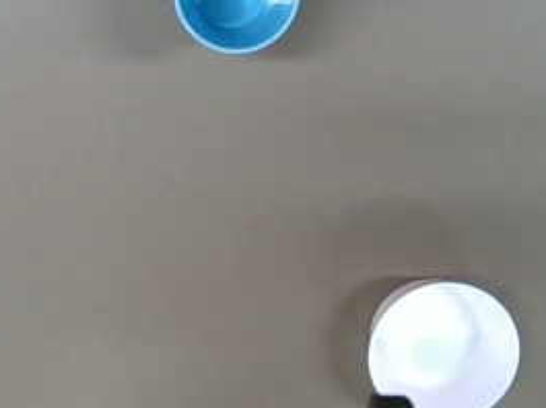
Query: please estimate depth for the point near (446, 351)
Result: 703 millimeters.
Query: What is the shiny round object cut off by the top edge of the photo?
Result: It is a blue cup or bowl.
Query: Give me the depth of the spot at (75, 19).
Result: 606 millimeters.
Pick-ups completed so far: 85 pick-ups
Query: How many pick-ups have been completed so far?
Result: 85 pick-ups have been completed so far.
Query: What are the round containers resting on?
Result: A plain brownish-grey surface
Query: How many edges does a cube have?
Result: Twelve edges
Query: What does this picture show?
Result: It shows a plain brownish-grey surface seen from above, with a blue round container at the top edge and a white one at the lower right.
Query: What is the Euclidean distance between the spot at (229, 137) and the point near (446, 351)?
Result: 259 millimeters.
